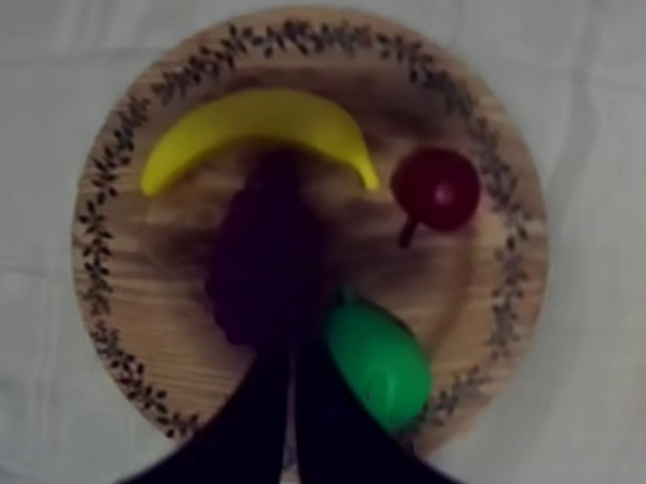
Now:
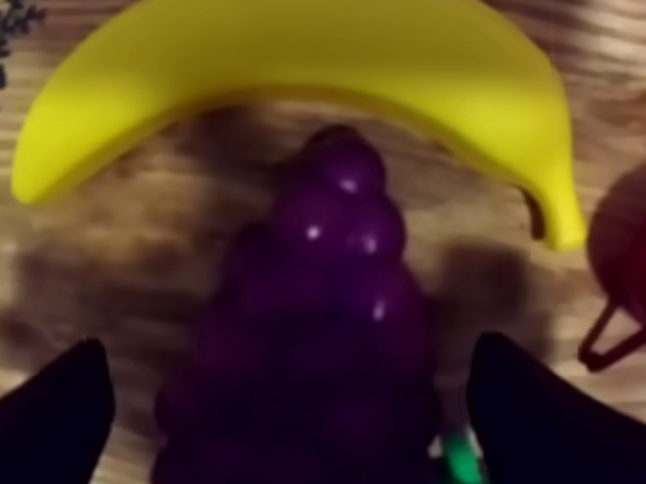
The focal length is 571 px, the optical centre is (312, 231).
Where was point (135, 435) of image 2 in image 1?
[195, 303]
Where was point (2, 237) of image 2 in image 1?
[133, 216]
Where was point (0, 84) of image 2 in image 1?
[131, 148]
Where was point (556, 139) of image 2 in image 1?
[350, 143]
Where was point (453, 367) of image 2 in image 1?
[336, 252]
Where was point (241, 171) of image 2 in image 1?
[237, 176]
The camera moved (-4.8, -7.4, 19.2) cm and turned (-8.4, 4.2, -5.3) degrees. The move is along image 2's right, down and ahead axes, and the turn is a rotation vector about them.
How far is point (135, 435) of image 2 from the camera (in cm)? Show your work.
In image 1: (195, 303)
Lens distortion: too large to triangulate
Estimated depth ≈ 15.3 cm
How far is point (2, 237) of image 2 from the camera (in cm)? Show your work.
In image 1: (133, 216)
Lens distortion: too large to triangulate
Estimated depth ≈ 14.3 cm
